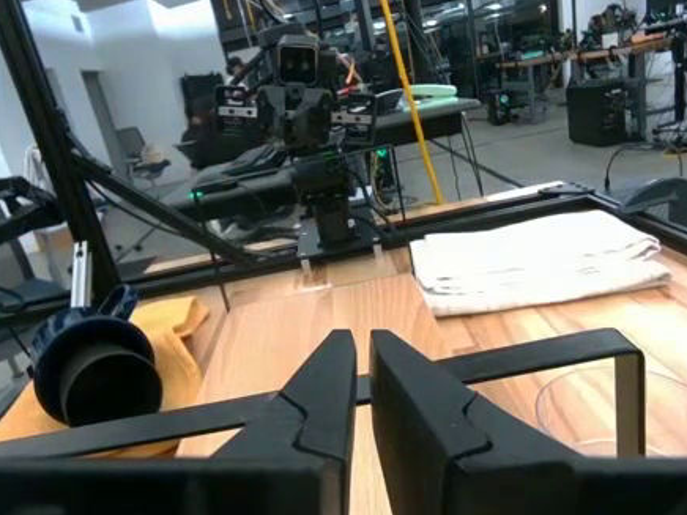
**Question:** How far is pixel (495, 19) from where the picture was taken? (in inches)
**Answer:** Approx. 196.7 in.

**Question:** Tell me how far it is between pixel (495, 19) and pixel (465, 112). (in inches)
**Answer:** Approx. 174.4 in.

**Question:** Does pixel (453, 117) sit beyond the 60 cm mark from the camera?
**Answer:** Yes.

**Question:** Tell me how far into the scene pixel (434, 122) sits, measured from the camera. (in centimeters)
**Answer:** Approx. 118.3 cm.

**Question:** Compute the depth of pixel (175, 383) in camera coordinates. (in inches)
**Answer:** Approx. 17.6 in.

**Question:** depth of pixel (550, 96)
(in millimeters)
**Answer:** Approx. 5354 mm.

